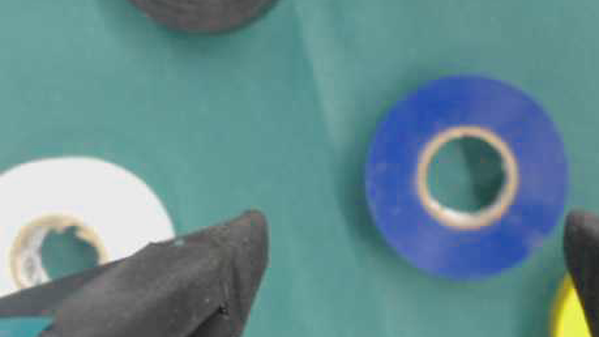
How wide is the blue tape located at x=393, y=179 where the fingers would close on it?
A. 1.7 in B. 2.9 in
B. 2.9 in
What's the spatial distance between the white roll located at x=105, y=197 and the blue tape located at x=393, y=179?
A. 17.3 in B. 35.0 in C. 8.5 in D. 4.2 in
D. 4.2 in
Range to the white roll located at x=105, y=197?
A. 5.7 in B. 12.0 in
B. 12.0 in
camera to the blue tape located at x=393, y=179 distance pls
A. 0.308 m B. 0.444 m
A. 0.308 m
